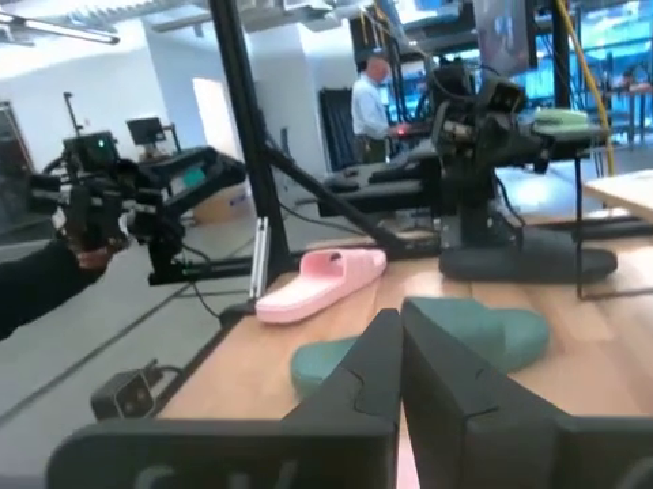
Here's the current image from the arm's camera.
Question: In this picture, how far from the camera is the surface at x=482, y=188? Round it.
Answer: 28 inches.

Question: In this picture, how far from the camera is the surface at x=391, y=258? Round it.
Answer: 31 inches.

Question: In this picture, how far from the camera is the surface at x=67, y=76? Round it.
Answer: 182 inches.

